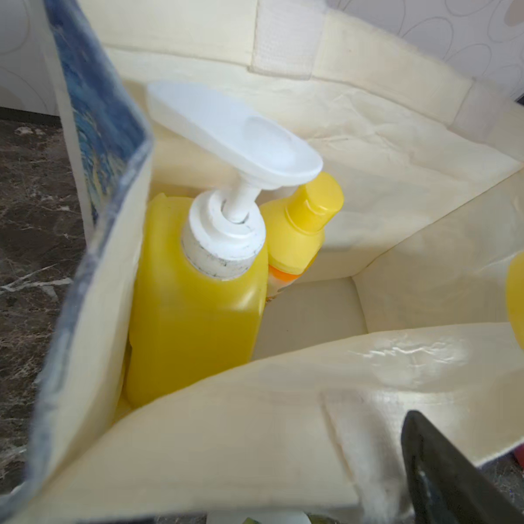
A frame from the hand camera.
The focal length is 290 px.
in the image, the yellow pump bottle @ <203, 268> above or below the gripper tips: above
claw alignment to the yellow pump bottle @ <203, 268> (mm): left: 34 / up: 28
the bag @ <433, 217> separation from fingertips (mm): 306
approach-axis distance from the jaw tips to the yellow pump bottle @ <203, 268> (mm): 49
